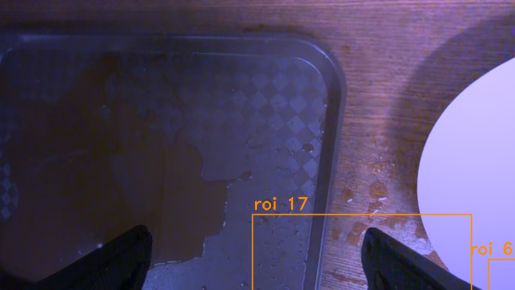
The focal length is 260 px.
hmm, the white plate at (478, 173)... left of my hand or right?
Right.
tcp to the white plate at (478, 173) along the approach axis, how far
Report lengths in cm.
9.3 centimeters.
